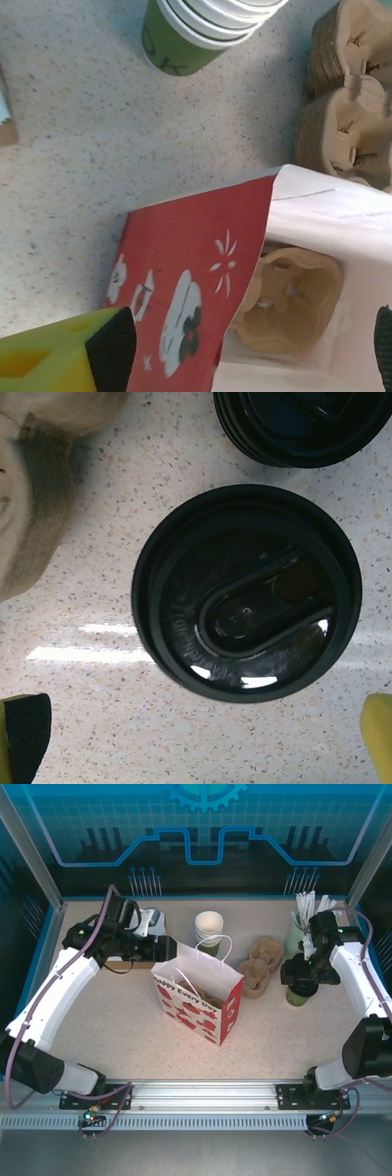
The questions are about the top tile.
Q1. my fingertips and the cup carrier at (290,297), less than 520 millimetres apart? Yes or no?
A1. Yes.

